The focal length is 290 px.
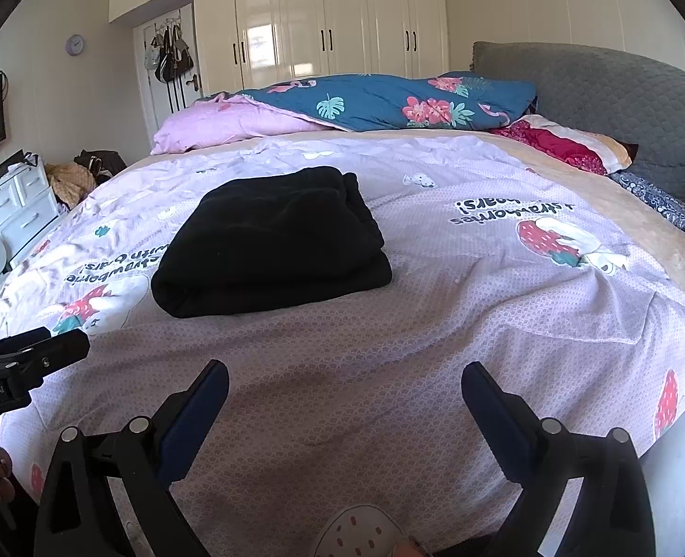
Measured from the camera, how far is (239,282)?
21.7 centimetres

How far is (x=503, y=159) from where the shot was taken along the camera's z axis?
53.3cm

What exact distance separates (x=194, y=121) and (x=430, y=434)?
1.435m

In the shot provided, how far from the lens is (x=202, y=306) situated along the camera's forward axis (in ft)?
0.724

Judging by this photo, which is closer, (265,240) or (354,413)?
(354,413)

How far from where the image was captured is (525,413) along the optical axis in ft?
0.216

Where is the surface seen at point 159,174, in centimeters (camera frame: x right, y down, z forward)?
(-49.9, -28.7, 63.4)

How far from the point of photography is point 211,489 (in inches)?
4.21

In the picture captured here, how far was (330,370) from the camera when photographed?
0.162 meters

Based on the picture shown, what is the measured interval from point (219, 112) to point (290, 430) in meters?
1.364

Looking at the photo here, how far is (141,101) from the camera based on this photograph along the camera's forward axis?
2291 millimetres

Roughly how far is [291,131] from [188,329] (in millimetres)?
1086

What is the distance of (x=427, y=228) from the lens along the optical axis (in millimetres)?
327

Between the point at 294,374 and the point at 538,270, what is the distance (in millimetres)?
238

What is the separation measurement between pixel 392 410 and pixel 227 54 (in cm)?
296.5

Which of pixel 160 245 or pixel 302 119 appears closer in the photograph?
pixel 160 245

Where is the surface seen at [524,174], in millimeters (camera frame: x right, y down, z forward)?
(345, -201, 443)

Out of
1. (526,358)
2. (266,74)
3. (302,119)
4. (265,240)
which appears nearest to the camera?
(526,358)

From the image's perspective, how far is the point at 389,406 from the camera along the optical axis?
14.3 cm

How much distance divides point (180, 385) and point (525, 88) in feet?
5.639

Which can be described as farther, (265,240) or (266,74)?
(266,74)

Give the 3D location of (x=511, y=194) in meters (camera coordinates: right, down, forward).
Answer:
(0.271, -0.136, 0.392)

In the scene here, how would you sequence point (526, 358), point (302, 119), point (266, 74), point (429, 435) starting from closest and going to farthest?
1. point (429, 435)
2. point (526, 358)
3. point (302, 119)
4. point (266, 74)
